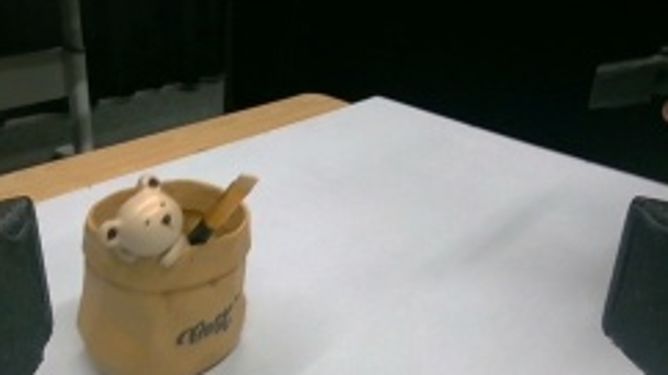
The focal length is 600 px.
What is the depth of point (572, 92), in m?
1.022
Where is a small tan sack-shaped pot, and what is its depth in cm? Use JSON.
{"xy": [167, 288], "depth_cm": 26.0}
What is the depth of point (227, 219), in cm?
30.6
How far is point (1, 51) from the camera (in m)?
1.951
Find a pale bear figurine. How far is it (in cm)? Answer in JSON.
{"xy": [142, 216], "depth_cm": 23.6}
